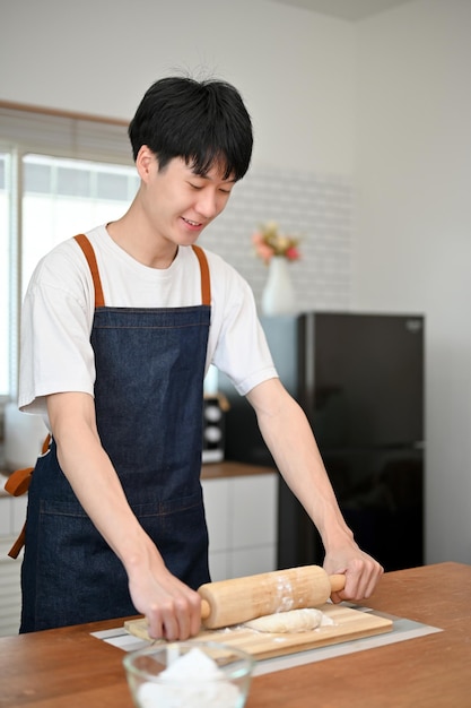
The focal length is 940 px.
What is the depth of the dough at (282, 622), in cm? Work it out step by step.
Edge pixels: (244, 627), (328, 616)
Physical size ~ 13.4 cm
Apparent size = sqrt((328 - 244)**2 + (627 - 616)**2) = 85 px
Distance = focal length * physical size / apparent size = 940 * 13.4 / 85 = 148.2 cm
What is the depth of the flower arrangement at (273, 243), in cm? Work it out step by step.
Edge pixels: (252, 241), (300, 241)
Physical size ~ 23.1 cm
Apparent size = 300 - 252 = 48 px
Distance = focal length * physical size / apparent size = 940 * 23.1 / 48 = 452.4 cm
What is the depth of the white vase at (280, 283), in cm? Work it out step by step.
Edge pixels: (278, 257), (278, 315)
Physical size ~ 28.1 cm
Apparent size = 315 - 257 = 58 px
Distance = focal length * physical size / apparent size = 940 * 28.1 / 58 = 455.4 cm
